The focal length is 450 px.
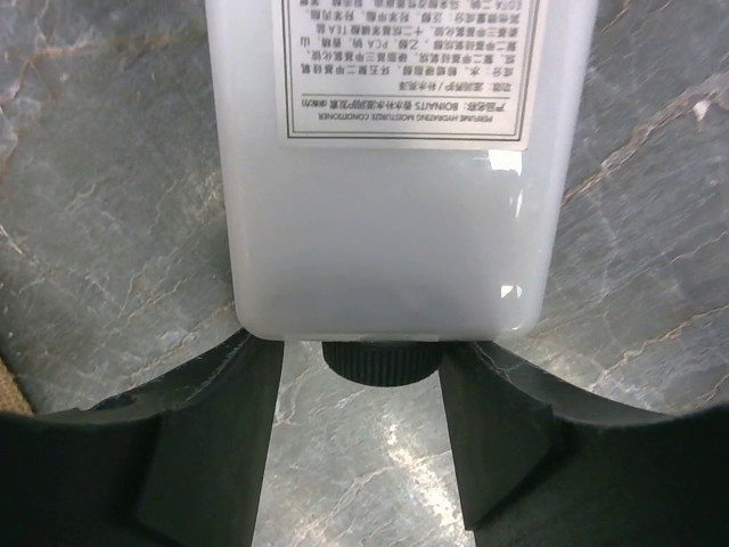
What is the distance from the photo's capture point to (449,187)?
9.4 cm

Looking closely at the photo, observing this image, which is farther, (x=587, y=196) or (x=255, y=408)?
(x=587, y=196)

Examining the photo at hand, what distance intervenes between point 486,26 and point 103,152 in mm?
112

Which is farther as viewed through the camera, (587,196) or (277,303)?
(587,196)

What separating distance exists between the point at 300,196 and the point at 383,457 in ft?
0.411

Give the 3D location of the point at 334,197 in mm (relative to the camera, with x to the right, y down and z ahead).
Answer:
(-6, -16, 94)

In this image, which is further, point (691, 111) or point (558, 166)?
point (691, 111)

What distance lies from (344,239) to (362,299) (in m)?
0.015

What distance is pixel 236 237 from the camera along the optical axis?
0.325 ft

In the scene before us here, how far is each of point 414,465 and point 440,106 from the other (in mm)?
145

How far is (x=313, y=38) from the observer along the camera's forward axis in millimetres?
82

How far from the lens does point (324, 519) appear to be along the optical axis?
0.191 m

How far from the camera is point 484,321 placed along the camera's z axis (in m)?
0.108

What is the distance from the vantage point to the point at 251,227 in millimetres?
97

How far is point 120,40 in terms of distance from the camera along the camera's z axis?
120mm

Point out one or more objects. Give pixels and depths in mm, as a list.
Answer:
- white bottle [387,205]: 95 mm

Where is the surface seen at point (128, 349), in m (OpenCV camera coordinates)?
(-0.083, 0.026, 0.156)

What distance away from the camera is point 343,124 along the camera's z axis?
0.290ft
